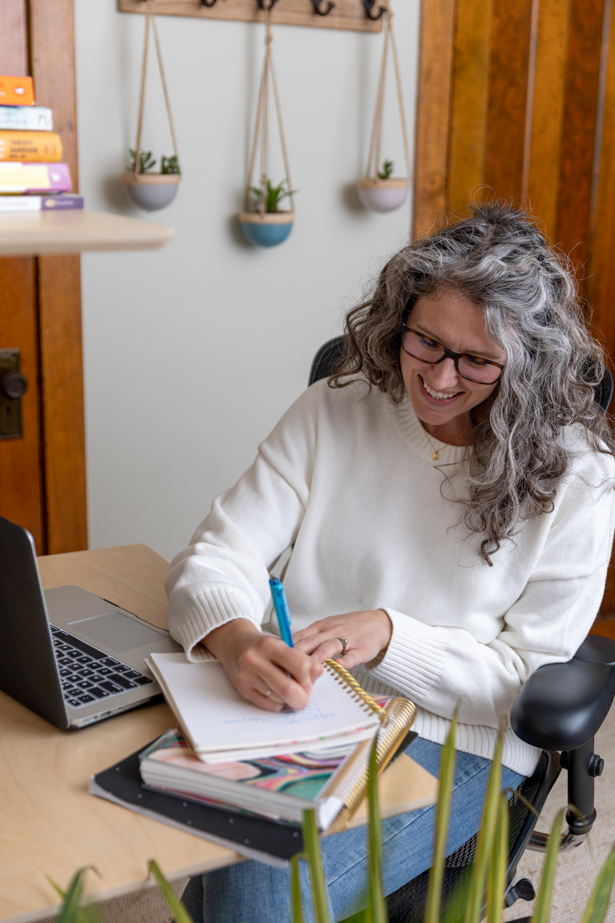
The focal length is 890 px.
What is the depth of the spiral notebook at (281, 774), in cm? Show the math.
Endpoints: (140, 770), (408, 730)
Real size ~ 27.1 cm
Size in pixels = sqrt((408 - 140)**2 + (770 - 730)**2) = 271 px
Distance from the camera = focal length * real size / size in pixels = 890 * 27.1 / 271 = 89.0 cm
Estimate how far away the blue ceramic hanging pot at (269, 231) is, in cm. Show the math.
Endpoints: (238, 219), (294, 218)
Real size ~ 13.8 cm
Size in pixels = sqrt((294 - 238)**2 + (219 - 218)**2) = 56 px
Distance from the camera = focal length * real size / size in pixels = 890 * 13.8 / 56 = 219.3 cm
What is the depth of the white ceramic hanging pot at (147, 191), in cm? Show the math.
Endpoints: (121, 179), (179, 182)
Real size ~ 13.2 cm
Size in pixels = sqrt((179 - 121)**2 + (182 - 179)**2) = 58 px
Distance from the camera = focal length * real size / size in pixels = 890 * 13.2 / 58 = 202.6 cm
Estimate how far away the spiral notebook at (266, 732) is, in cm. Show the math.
Endpoints: (166, 701), (384, 712)
Real size ~ 23.8 cm
Size in pixels = sqrt((384 - 166)**2 + (712 - 701)**2) = 218 px
Distance from the camera = focal length * real size / size in pixels = 890 * 23.8 / 218 = 97.2 cm
